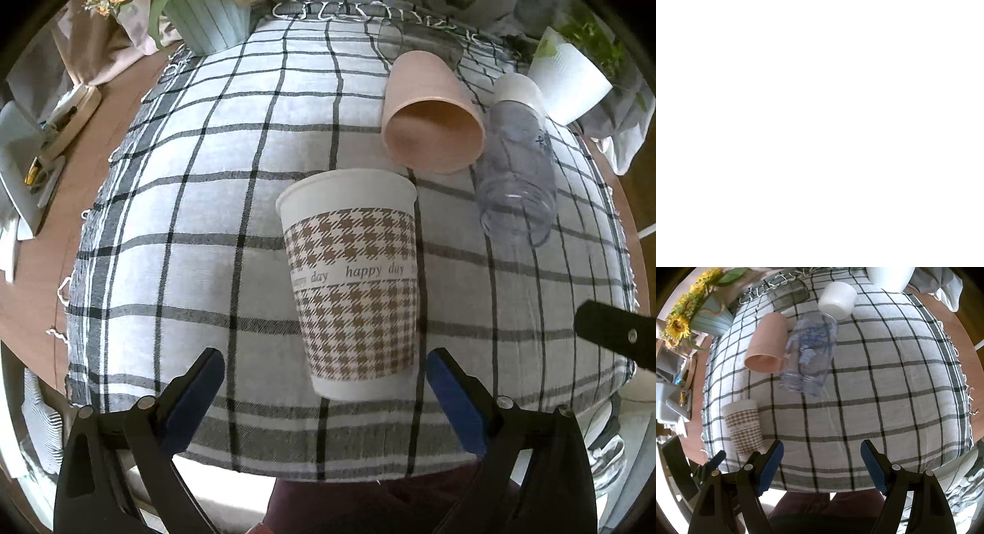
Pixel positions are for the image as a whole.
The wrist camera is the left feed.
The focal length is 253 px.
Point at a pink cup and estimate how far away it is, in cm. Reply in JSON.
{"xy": [431, 119], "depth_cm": 16.1}
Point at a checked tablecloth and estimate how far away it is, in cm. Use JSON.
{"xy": [205, 206], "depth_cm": 16.7}
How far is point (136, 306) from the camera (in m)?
0.150
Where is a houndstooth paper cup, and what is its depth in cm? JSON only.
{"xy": [355, 284], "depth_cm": 9.5}
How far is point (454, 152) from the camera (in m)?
0.156
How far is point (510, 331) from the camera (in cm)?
14.8
